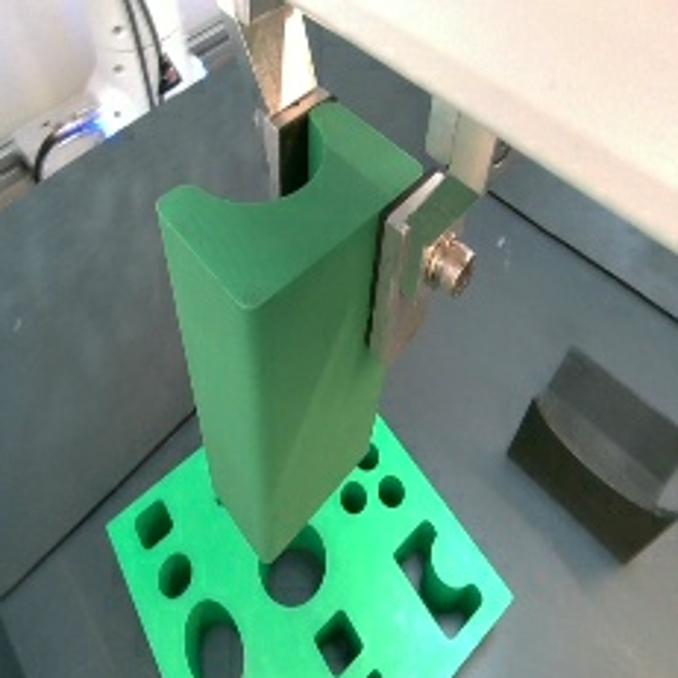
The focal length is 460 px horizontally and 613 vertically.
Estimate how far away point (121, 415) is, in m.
0.45
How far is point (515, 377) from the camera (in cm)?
48.8
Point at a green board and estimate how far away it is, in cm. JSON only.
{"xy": [406, 597], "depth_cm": 33.8}
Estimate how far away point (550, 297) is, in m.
0.54
